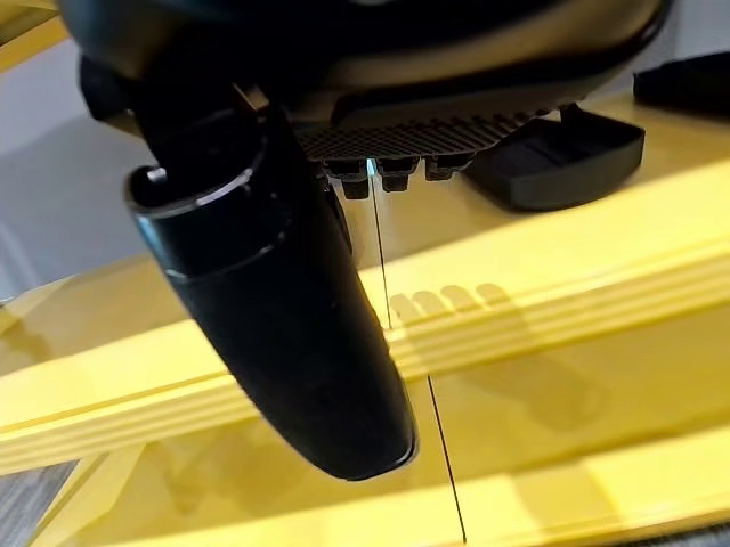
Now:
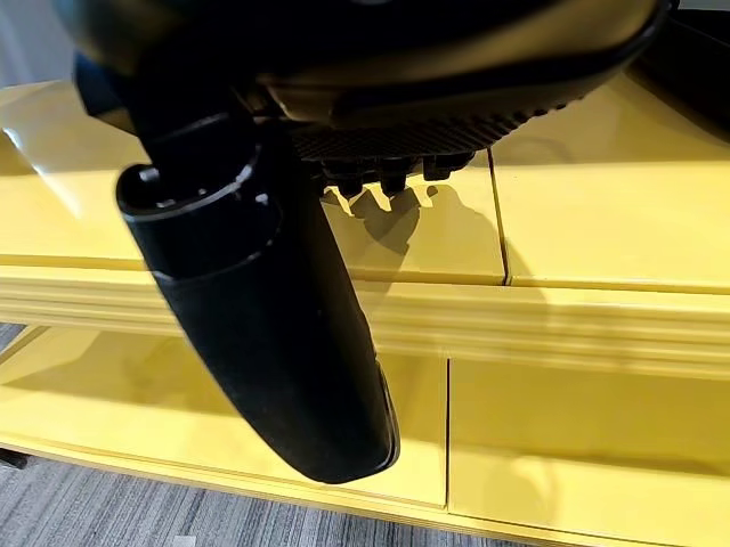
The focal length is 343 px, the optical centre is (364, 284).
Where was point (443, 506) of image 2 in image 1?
[462, 542]
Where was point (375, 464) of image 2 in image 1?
on the gripper
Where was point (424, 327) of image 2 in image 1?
hidden
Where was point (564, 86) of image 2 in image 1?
on the gripper
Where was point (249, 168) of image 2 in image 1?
on the gripper
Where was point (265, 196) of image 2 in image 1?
on the gripper
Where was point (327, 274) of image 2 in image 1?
on the gripper
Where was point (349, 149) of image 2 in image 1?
on the gripper
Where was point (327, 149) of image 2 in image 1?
on the gripper
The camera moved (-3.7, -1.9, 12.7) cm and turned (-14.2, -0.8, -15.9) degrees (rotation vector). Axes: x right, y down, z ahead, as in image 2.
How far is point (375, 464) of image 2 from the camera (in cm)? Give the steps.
Match in image 1: it moves with the camera, so can't triangulate
Depth ≈ 8.9 cm
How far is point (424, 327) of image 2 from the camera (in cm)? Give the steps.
Match in image 1: hidden, so can't triangulate
Depth ≈ 12.7 cm
